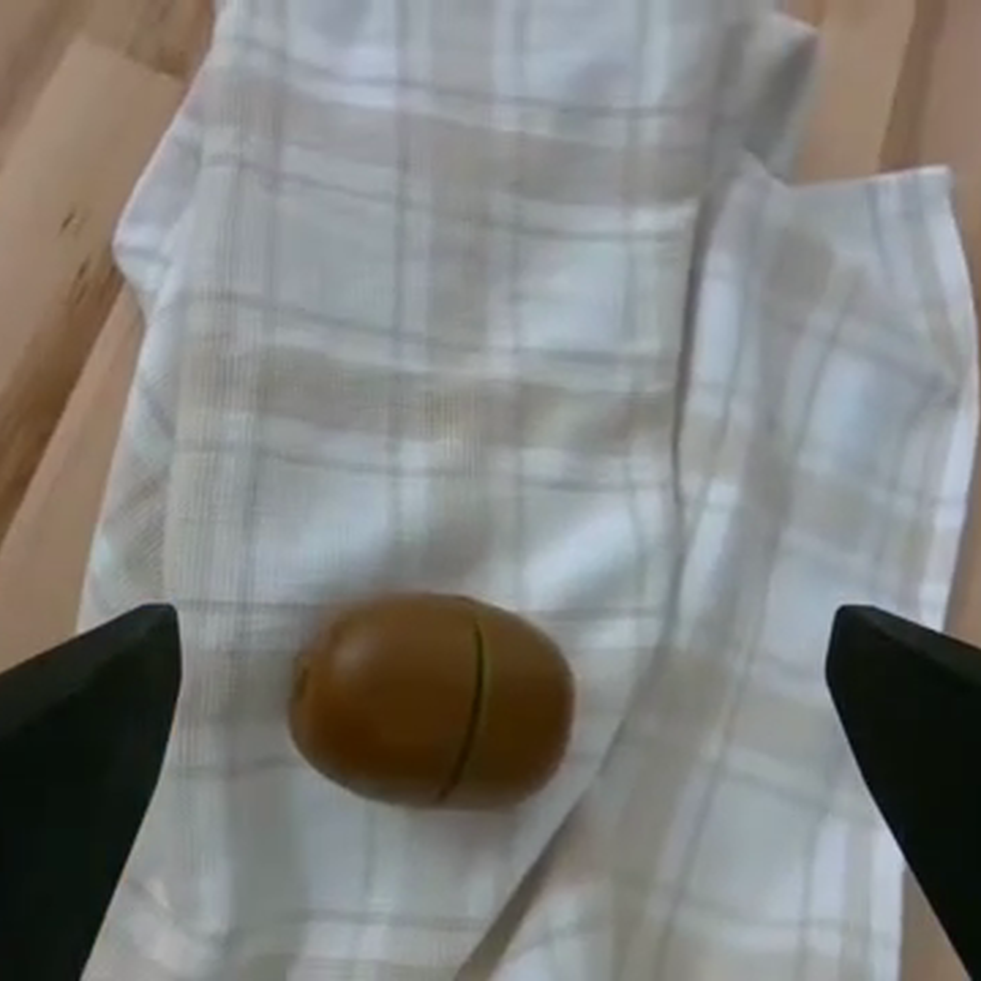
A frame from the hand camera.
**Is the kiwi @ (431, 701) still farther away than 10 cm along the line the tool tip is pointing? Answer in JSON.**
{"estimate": false}

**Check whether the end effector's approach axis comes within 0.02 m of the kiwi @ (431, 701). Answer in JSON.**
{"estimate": false}

